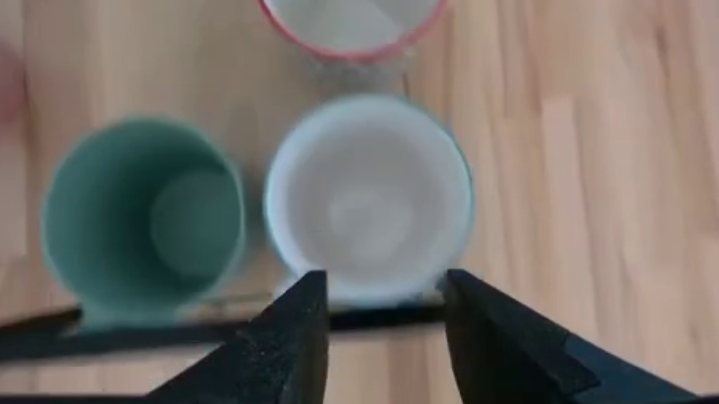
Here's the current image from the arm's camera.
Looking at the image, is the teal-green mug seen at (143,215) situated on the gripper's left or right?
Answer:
left
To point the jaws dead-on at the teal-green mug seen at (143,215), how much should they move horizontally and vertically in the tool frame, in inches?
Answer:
5.0 to the left; 2.2 down
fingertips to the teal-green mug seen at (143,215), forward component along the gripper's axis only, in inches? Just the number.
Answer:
7.0
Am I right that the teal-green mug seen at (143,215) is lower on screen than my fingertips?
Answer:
no
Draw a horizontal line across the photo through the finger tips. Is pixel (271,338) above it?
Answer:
no
